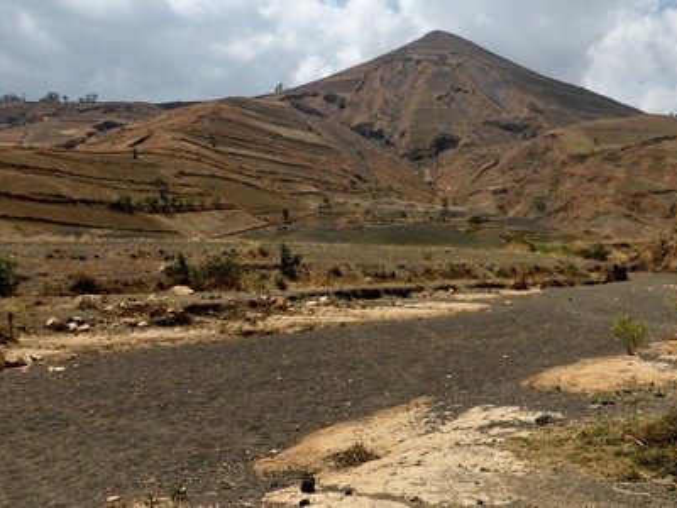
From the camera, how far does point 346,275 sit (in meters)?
43.3

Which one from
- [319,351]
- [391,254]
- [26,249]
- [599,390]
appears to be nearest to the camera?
[599,390]

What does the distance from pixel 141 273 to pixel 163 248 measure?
1114 centimetres

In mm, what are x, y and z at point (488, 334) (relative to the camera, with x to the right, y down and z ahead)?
(5193, 2788, 24592)

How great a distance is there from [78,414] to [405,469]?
8.11 m

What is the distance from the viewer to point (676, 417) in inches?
370

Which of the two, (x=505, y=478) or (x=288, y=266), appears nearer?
(x=505, y=478)

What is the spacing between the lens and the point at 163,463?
36.5 ft

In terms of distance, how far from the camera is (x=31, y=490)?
10269mm

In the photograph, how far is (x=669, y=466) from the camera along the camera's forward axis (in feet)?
26.7

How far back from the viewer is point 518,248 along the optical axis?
76713 mm

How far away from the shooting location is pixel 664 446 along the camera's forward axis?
880 cm

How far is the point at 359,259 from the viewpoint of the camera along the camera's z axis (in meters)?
48.9

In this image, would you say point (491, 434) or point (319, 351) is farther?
point (319, 351)

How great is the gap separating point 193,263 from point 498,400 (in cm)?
2838

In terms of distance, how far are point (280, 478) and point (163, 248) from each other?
3796 centimetres

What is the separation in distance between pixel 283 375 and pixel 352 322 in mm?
9840

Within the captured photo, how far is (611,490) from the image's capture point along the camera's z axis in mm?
7714

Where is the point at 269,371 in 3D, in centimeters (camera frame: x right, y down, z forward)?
(-175, 303, 1865)

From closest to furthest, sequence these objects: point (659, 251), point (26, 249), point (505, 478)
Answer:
point (505, 478) → point (26, 249) → point (659, 251)

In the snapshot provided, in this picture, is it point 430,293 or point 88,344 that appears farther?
point 430,293

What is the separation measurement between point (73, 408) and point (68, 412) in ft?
0.87

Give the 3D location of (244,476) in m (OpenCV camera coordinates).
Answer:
(-1.29, 3.09, 10.08)
